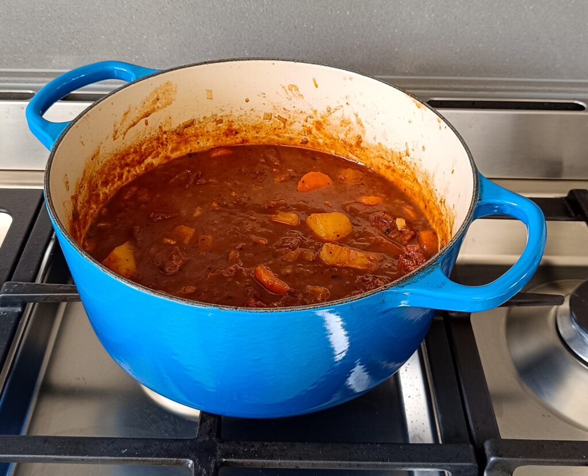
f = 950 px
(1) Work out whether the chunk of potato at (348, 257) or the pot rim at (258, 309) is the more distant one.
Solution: the chunk of potato
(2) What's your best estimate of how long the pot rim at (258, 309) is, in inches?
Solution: ~9 inches
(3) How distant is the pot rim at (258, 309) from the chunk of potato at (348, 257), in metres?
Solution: ~0.17 metres
